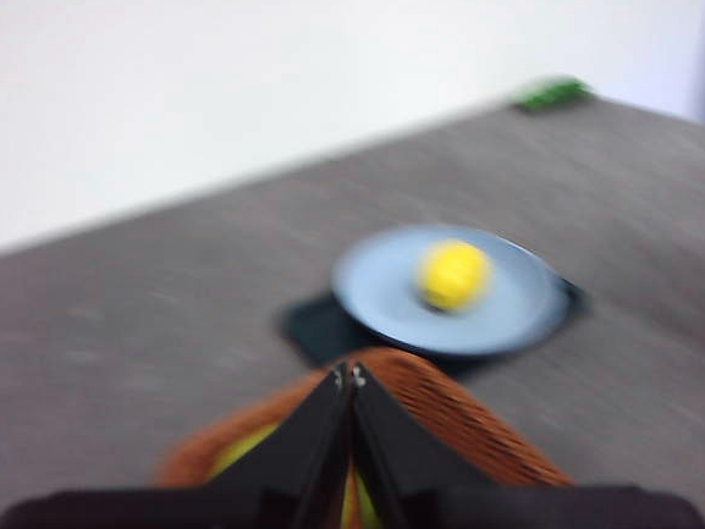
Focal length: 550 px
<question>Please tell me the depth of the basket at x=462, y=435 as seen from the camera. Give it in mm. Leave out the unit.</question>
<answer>359</answer>
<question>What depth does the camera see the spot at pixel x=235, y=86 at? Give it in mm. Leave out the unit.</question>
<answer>778</answer>
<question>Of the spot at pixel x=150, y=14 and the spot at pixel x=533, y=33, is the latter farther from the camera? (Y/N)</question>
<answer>Y</answer>
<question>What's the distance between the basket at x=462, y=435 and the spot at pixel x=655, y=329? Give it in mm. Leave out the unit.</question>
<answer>264</answer>
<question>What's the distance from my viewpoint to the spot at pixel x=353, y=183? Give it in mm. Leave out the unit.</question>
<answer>825</answer>
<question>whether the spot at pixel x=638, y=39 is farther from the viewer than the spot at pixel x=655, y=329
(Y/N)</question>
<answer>Y</answer>
